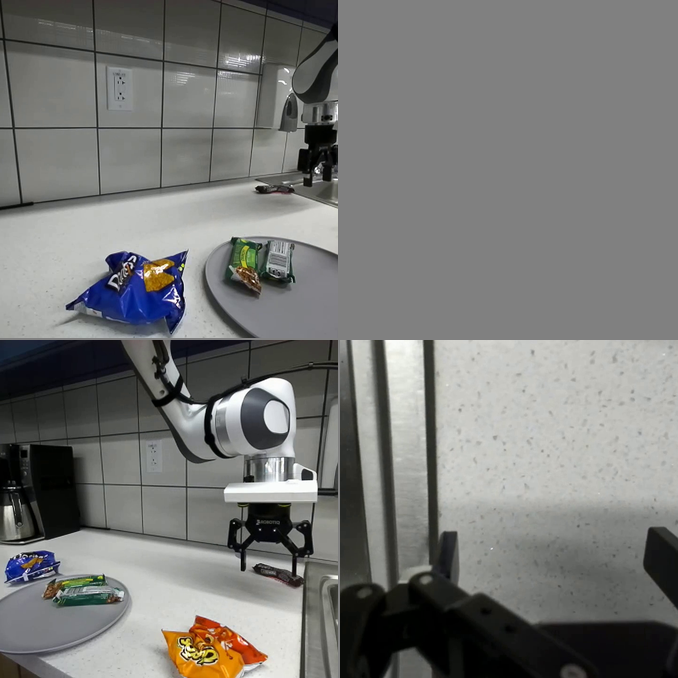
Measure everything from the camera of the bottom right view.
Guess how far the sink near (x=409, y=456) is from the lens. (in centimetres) Depth: 22.0 centimetres.
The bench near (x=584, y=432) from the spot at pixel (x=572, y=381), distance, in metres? 0.031 metres or so.
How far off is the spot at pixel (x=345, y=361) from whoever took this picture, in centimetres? About 31.6 centimetres.
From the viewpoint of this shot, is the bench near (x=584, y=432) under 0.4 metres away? Yes
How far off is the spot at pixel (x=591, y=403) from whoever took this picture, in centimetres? Estimated at 21.4 centimetres.
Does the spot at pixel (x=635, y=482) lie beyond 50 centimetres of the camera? No
